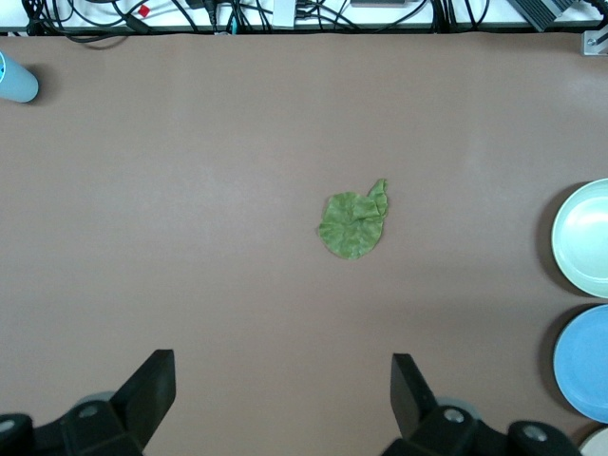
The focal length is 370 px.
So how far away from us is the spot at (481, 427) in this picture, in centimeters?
10.4 cm
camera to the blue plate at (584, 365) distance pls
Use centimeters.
62.5 cm
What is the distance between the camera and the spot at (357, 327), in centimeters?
68.2 cm
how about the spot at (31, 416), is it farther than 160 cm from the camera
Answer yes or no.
no
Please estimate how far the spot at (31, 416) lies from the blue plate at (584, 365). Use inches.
40.2 in
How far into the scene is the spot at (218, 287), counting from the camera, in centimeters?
69.3 cm
